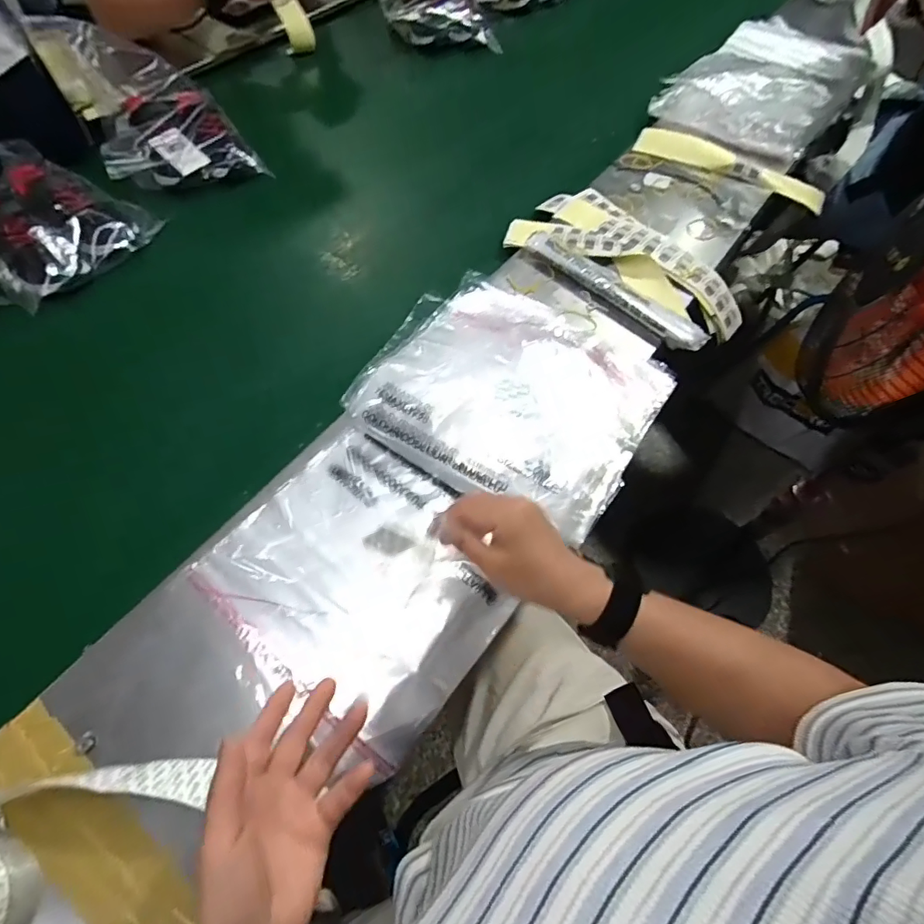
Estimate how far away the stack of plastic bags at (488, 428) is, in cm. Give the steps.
Opposite edges: (389, 340), (621, 485)
True size ≈ 30.0 cm
Apparent size = √((621 - 389)² + (485 - 340)²) = 274 px
Focal length ≈ 500 px
Depth = focal length × true size / apparent size = 500 × 30.0 / 274 = 54.7 cm
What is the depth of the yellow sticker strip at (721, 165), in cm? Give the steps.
Opposite edges: (638, 135), (825, 199)
True size ≈ 31.4 cm
Apparent size = √((825 - 638)² + (199 - 135)²) = 198 px
Depth = focal length × true size / apparent size = 500 × 31.4 / 198 = 79.3 cm
